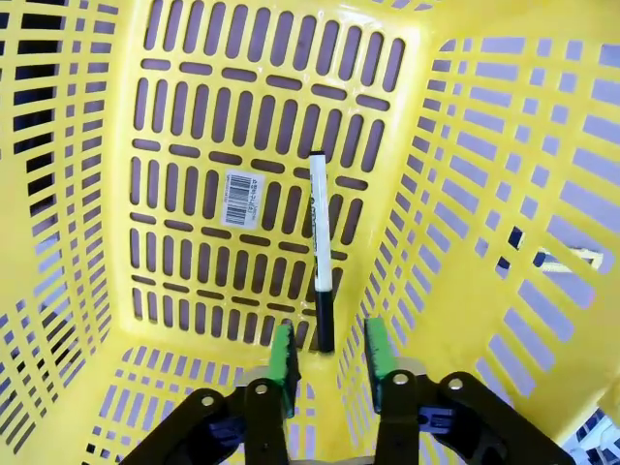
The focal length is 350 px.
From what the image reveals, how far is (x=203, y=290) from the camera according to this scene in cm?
25.9

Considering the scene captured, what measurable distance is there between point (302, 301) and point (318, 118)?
136mm

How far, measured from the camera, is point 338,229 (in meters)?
0.240

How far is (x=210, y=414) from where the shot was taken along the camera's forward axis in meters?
0.089

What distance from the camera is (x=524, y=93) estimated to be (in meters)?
0.117

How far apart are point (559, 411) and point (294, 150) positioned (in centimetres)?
19.5

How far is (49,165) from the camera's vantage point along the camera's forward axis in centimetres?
14.7

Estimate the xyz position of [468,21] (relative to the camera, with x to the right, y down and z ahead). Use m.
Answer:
(0.083, -0.110, 0.144)

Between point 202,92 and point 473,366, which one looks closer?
point 473,366

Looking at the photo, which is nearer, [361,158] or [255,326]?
[361,158]

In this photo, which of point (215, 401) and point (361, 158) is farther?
point (361, 158)

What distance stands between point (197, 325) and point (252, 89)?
18.9 cm

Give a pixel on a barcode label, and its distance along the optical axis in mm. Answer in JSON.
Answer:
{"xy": [239, 196], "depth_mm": 228}

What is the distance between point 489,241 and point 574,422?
8.5cm

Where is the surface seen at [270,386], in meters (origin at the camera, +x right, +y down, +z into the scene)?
(-0.012, 0.046, 0.101)

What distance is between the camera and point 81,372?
0.675 feet

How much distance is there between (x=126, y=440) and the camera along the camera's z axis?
7.74 inches

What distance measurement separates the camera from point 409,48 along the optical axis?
18.8 centimetres
